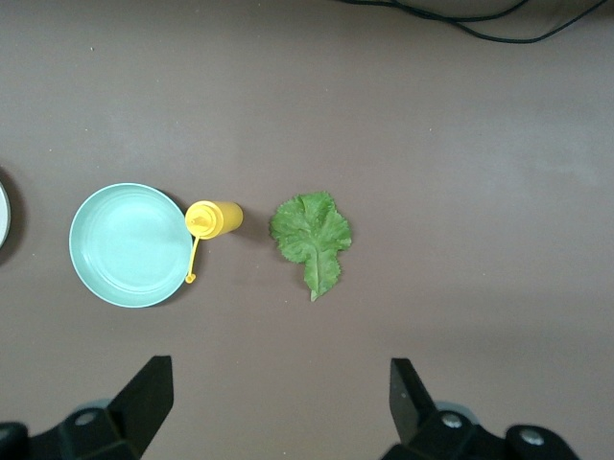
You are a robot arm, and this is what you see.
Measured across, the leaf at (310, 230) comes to 109 mm.
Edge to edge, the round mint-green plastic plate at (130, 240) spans 194 mm.
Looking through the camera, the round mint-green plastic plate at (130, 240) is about 599 mm away.
